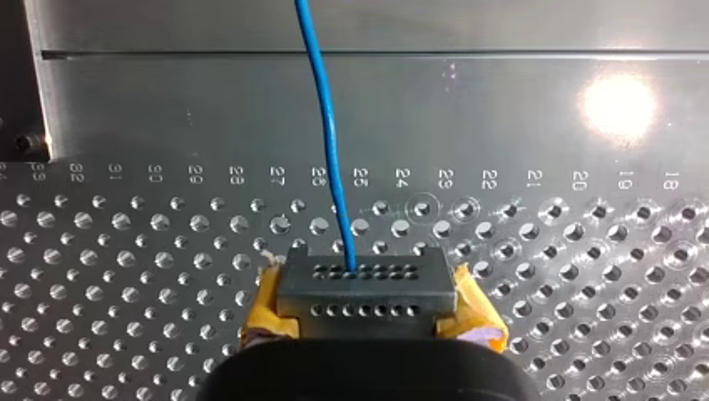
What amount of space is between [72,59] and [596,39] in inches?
9.15

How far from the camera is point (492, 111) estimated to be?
0.737 feet

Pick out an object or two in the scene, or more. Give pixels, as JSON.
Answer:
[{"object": "blue cable", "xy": [328, 126]}]

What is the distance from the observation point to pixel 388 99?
22.7 centimetres

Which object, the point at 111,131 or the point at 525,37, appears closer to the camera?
the point at 525,37

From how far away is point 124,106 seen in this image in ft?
0.777

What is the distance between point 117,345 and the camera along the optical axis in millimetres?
276

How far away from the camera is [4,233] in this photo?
0.853 ft

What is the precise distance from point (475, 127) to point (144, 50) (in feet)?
0.505

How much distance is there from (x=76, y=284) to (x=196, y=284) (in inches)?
2.55

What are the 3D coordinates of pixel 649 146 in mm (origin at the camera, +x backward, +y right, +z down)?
(-223, 129, -30)

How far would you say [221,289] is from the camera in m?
0.259

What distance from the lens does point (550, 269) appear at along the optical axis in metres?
0.243

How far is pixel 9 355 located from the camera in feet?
0.921

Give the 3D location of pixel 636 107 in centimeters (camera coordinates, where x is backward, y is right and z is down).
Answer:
(-21.9, 12.1, -4.6)

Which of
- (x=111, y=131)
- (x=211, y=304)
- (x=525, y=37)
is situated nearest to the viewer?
(x=525, y=37)

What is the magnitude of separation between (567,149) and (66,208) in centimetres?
24.3

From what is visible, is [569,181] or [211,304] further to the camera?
[211,304]
